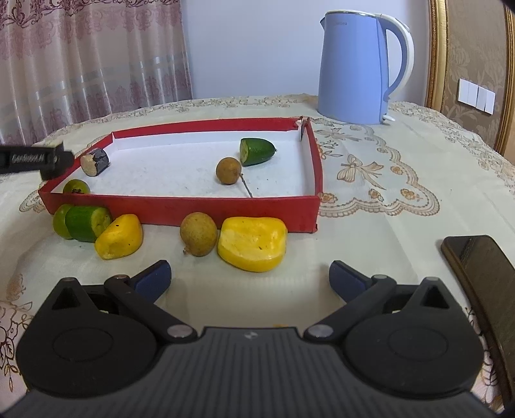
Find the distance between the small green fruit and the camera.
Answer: 209 mm
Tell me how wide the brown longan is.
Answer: 27 mm
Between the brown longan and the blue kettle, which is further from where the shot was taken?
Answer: the blue kettle
